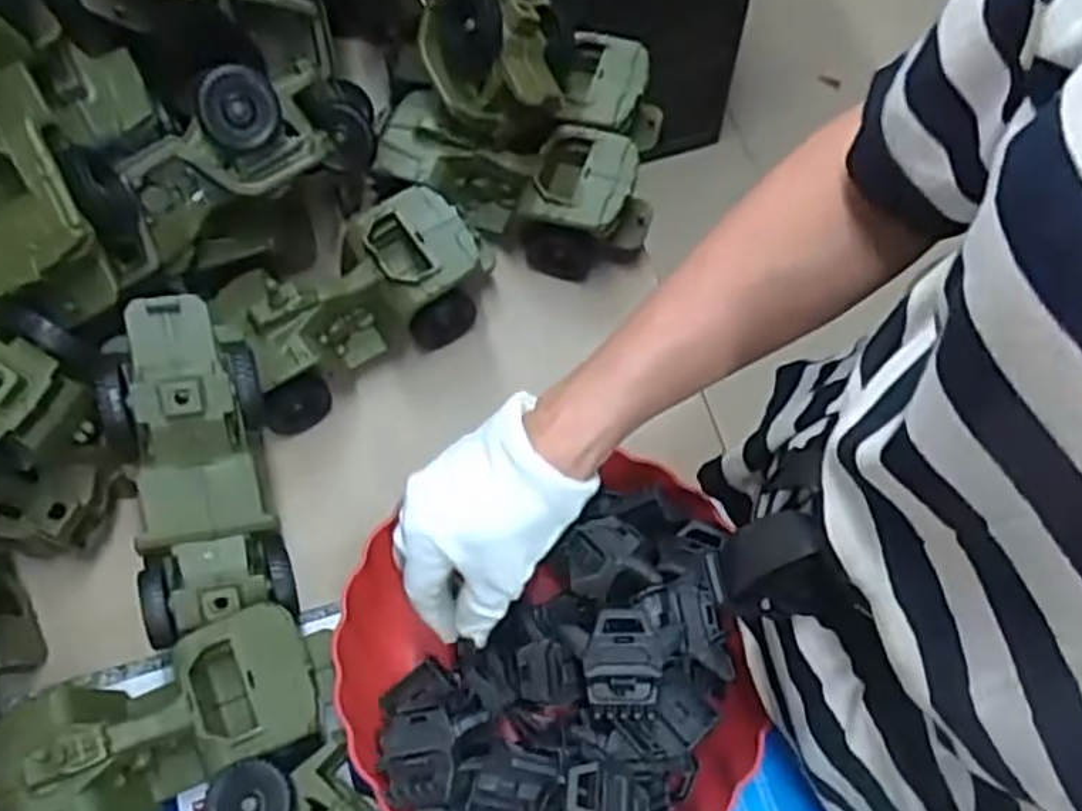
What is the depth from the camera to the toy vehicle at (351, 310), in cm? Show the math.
Edge pixels: (257, 377), (489, 251)
True span across the view: about 17.2 cm
Span in the image = sqrt((489 - 257)^2 + (377 - 251)^2) = 264 px
Focal length: about 870 px
Distance from the camera = focal length * true span / span in the image = 870 * 17.2 / 264 = 56.7 cm
